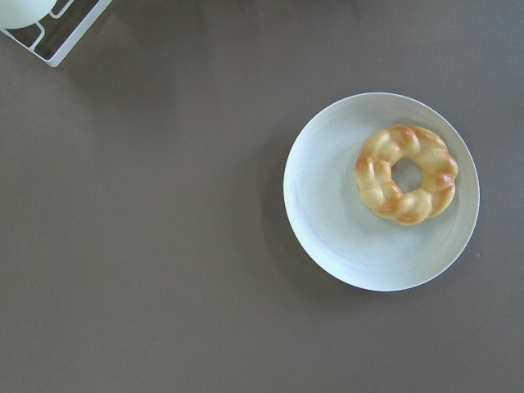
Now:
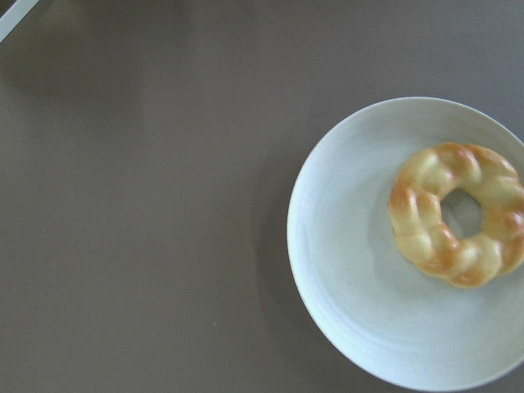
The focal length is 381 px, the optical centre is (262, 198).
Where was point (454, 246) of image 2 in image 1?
[399, 196]
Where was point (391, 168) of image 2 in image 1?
[358, 143]
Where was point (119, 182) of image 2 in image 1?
[163, 155]
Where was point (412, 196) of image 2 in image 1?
[370, 162]
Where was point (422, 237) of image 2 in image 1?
[376, 190]
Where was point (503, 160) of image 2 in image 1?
[436, 137]
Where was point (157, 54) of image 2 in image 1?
[187, 61]
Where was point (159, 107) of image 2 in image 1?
[189, 100]
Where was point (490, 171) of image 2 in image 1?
[426, 145]
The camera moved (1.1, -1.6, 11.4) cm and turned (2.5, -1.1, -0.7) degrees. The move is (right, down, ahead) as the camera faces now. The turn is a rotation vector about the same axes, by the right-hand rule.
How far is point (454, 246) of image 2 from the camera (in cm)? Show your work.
In image 1: (399, 196)
Lens distortion: small
Corrected for the turn = (399, 196) rotated by (-2.5, 1.1, 0.7) degrees = (407, 214)
Disparity in x = 407 − 454 = -47 px
Pixels from centre = 407 − 262 = 145 px
Depth = (focal length × move right − pixels from centre × move ahead) ÷ disparity = (381 × 1.1 − 145 × 11.4) ÷ (-47) = (419.1 − 1653) ÷ (-47) = -1233.9 ÷ (-47) = 26.3 cm
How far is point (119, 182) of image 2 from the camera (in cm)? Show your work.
In image 1: (163, 155)
Lens distortion: small
Corrected for the turn = (163, 155) rotated by (-2.5, 1.1, 0.7) degrees = (172, 171)
Disparity in x = 172 − 119 = 53 px
Pixels from centre = 172 − 262 = -90 px
Depth = (focal length × move right − pixels from centre × move ahead) ÷ disparity = (381 × 1.1 − (-90) × 11.4) ÷ 53 = (419.1 − (-1026)) ÷ 53 = 1445.1 ÷ 53 = 27.3 cm
